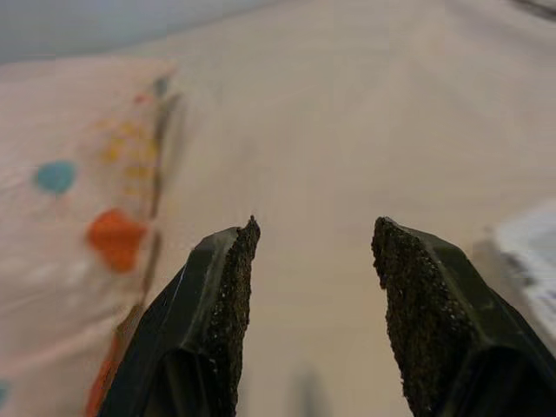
Operator: Looking at this photo, what's the depth of the surface at x=489, y=291?
Robot: approximately 2.6 inches
Operator: The surface at x=86, y=112 or the surface at x=437, y=353: which one is nearer the camera?
Robot: the surface at x=437, y=353
Operator: distance camera the surface at x=490, y=136
Robot: approximately 12.8 inches
